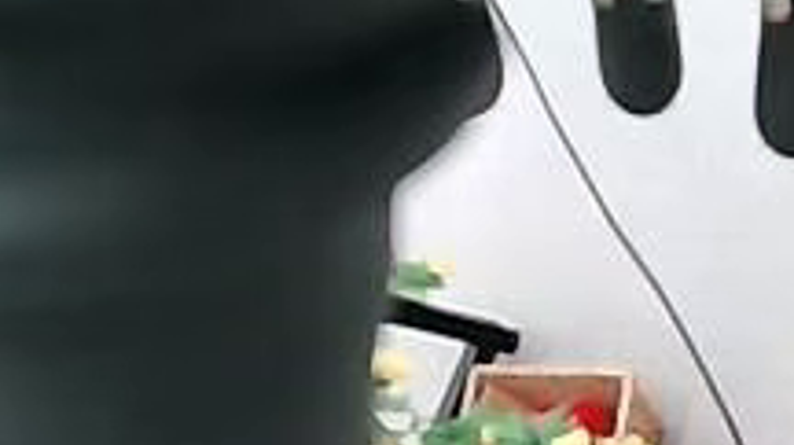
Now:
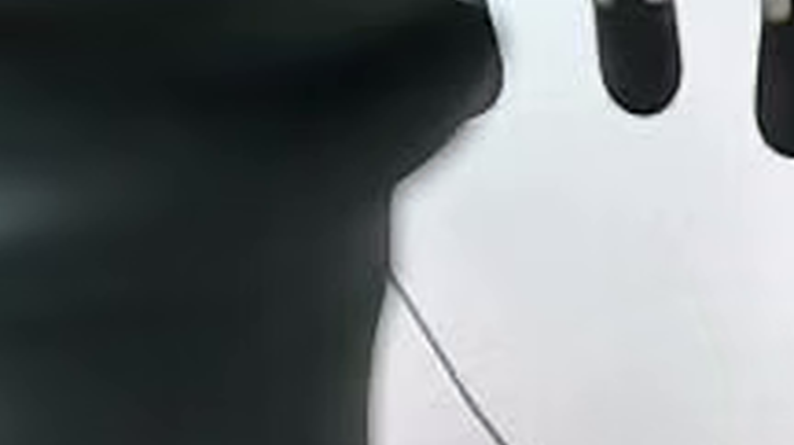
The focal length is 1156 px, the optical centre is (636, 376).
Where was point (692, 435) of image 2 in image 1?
out of view
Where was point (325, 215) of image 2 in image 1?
on the gripper
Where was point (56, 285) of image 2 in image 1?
on the gripper
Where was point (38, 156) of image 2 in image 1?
on the gripper
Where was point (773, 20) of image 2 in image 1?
on the gripper
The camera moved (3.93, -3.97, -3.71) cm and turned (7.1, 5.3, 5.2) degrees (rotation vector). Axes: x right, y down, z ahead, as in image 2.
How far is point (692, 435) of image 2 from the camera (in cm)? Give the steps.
Match in image 1: out of view, so can't triangulate
Depth by eye ≈ 103.9 cm
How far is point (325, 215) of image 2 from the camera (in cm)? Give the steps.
Match in image 1: it moves with the camera, so can't triangulate
Depth by eye ≈ 7.4 cm
